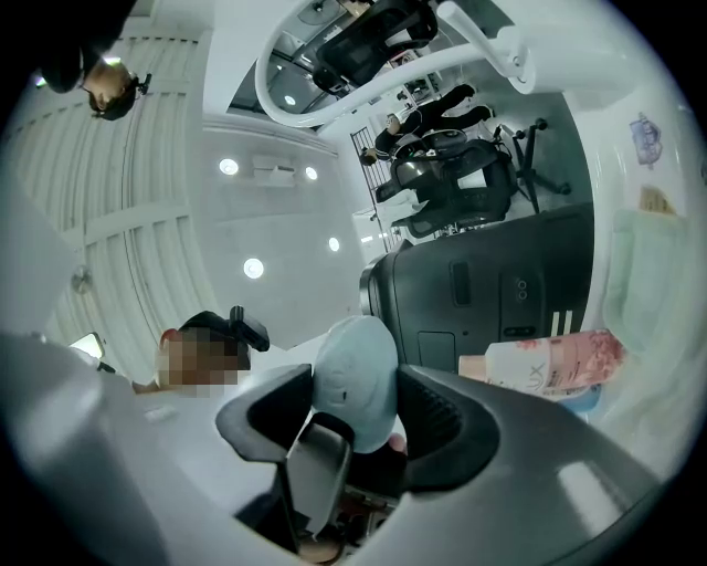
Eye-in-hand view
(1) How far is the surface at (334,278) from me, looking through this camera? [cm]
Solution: Maybe 591.8 centimetres.
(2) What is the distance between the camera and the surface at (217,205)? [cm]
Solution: Close to 325.3 centimetres.
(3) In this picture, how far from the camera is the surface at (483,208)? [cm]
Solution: The camera is 80.0 centimetres from the surface at (483,208).
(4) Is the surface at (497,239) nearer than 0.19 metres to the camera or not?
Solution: No.
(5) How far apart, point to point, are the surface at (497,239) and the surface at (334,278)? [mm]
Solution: Best guess: 5664 millimetres.
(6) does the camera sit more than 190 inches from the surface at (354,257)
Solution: Yes.
